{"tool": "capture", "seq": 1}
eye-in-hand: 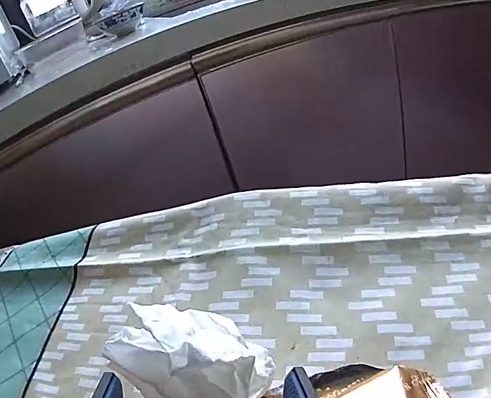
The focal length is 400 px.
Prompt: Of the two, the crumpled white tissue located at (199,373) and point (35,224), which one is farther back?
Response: Point (35,224)

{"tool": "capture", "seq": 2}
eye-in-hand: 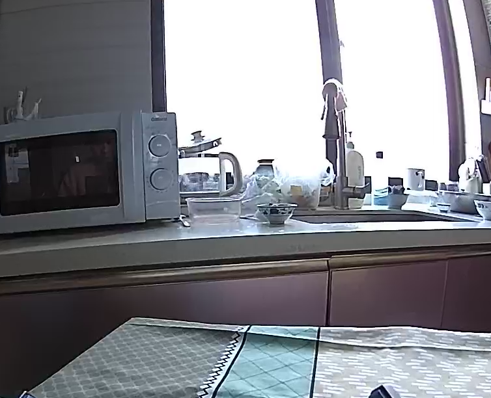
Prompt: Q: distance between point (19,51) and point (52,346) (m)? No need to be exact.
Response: 0.96 m

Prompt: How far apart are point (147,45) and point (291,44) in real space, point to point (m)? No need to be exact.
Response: 0.58 m

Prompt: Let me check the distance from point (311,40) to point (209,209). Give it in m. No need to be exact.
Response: 0.92 m

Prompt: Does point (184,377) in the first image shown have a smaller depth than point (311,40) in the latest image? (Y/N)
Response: Y

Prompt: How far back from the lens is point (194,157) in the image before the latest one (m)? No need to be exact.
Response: 0.58 m

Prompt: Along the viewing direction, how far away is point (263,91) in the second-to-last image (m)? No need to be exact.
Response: 0.58 m

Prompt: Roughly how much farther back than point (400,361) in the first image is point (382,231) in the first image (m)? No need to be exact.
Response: 0.06 m

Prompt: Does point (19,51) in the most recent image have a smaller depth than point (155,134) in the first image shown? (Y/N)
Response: N

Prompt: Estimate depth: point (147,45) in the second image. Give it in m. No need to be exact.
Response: 1.22 m

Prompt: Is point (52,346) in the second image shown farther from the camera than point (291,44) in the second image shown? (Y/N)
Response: N

